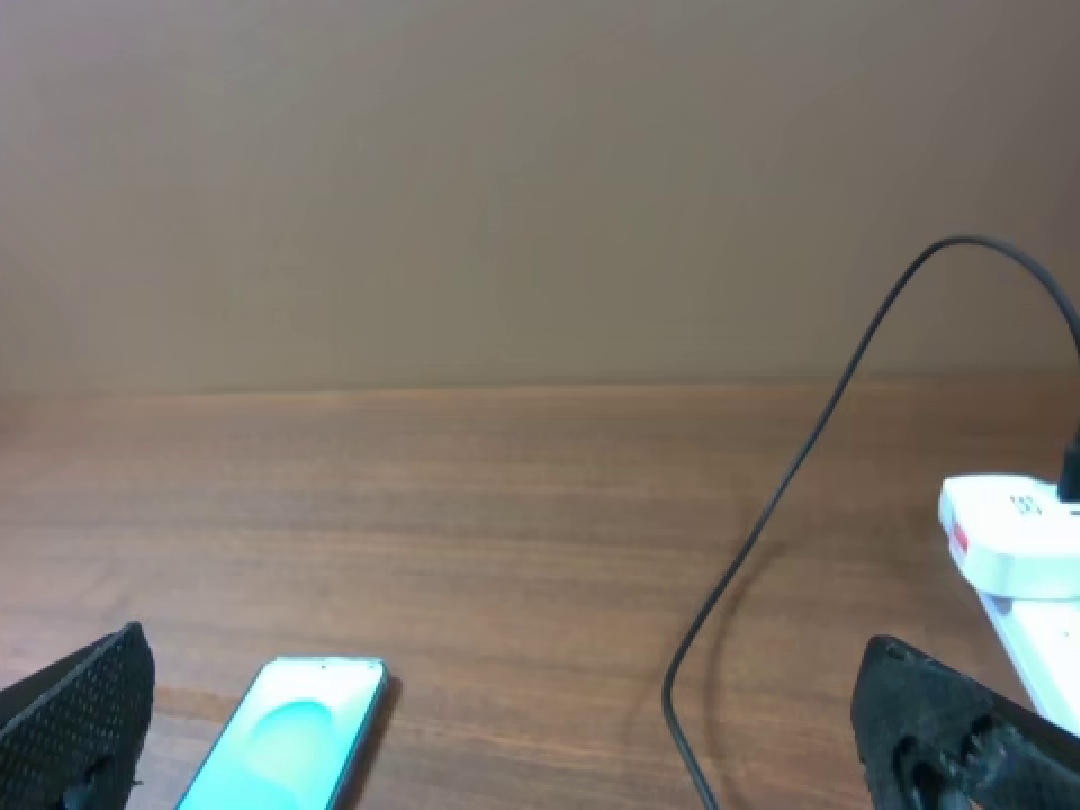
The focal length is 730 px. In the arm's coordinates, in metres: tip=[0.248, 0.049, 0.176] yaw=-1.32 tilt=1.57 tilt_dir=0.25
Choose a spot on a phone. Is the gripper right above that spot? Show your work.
Phone: at (277, 763)
Where the gripper would land: below the image
Error right in the image: about -0.122 m
Error up in the image: about 0.143 m
Image right, in the arm's axes = (cos(yaw), sin(yaw)) = (cos(-1.32), sin(-1.32)) = (0.248, -0.969)
Image up, in the arm's axes = (-sin(yaw), cos(yaw)) = (0.969, 0.248)
Move = error right * image right + error up * image up = -0.122 * (0.248, -0.969) + 0.143 * (0.969, 0.248) = (0.108, 0.154) m
New position = tip + move = (0.248, 0.049) + (0.108, 0.154) = (0.356, 0.203) m
Length of the move = sqrt(0.108^2 + 0.154^2) = 0.188 m
Lined up (within 0.02 m)? 0.188 >= 0.02, so no
